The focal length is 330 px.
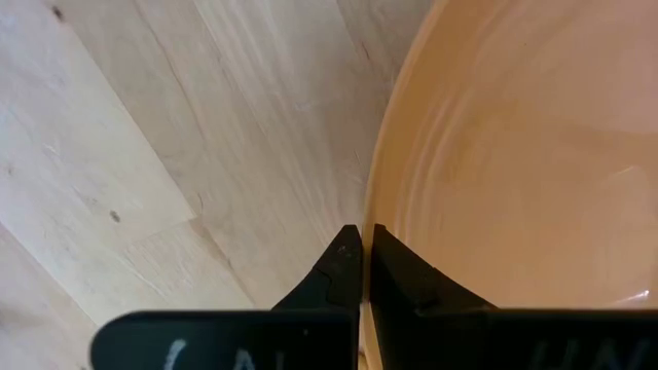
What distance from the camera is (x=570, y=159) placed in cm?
13.1

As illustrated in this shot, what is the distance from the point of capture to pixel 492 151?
0.13 meters

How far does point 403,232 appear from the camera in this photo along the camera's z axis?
0.448ft

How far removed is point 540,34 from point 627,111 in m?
0.05

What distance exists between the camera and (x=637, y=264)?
0.472 feet

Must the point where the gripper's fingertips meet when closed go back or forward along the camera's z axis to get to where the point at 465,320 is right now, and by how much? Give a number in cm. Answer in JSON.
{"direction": "back", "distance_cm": 6.8}

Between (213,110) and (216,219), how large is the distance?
51mm

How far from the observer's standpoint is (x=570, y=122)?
0.13 m

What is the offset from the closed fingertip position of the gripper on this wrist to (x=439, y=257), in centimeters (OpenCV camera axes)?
(3.6, 1.0, 3.2)

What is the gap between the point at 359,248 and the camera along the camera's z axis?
8.7 cm

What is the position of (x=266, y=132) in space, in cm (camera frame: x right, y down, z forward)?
(-2.8, -2.4, 14.2)

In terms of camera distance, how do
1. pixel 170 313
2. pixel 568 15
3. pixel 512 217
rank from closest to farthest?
pixel 170 313 < pixel 568 15 < pixel 512 217

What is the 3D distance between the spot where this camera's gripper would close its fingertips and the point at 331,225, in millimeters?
49

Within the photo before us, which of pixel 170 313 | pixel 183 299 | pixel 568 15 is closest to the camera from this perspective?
pixel 170 313

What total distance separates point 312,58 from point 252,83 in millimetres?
26

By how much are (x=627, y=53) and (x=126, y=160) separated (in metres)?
0.20

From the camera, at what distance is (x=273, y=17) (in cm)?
12.6

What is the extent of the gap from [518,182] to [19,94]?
21.4 centimetres

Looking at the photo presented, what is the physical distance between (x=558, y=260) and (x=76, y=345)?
0.863 feet

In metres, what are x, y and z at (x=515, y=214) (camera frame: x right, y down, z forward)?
(0.077, 0.010, 0.138)

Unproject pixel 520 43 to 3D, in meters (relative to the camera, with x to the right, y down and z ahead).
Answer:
(0.065, -0.050, 0.114)

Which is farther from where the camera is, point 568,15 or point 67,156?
point 67,156

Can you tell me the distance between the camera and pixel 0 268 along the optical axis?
17.7cm

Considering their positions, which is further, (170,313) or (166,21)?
(166,21)

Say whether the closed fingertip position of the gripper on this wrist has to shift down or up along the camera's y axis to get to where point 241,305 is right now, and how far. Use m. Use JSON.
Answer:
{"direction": "down", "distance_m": 0.044}

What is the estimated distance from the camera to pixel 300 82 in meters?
0.13

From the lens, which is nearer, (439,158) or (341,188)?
(439,158)
